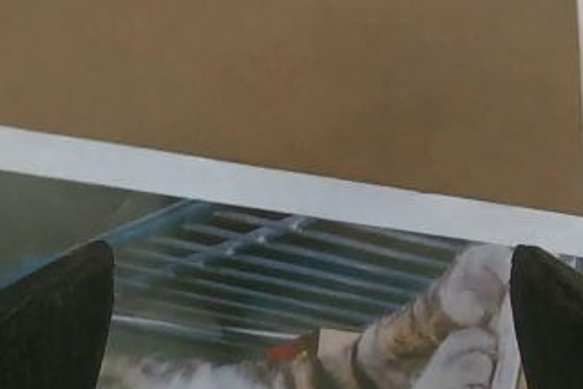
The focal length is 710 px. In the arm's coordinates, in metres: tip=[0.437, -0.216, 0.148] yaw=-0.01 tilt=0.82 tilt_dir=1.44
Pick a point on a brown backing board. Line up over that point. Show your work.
Brown backing board: pixel (359, 35)
Going straight down, the gripper lands at: (283, 199)
Gap right in the picture: about 0.029 m
Gap up in the picture: about 0.062 m
Picture right, in the arm's axes = (cos(yaw), sin(yaw)) = (cos(-0.01), sin(-0.01)) = (1.000, -0.010)
Picture up, in the arm's axes = (-sin(yaw), cos(yaw)) = (0.010, 1.000)
Move = gap right * picture right + gap up * picture up = 0.029 * (1.000, -0.010) + 0.062 * (0.010, 1.000) = (0.030, 0.062) m
New position = tip + move = (0.437, -0.216) + (0.030, 0.062) = (0.467, -0.154) m
Distance to move = sqrt(0.030^2 + 0.062^2) = 0.069 m
Lined up already (within 0.02 m)? 0.069 >= 0.02, so no
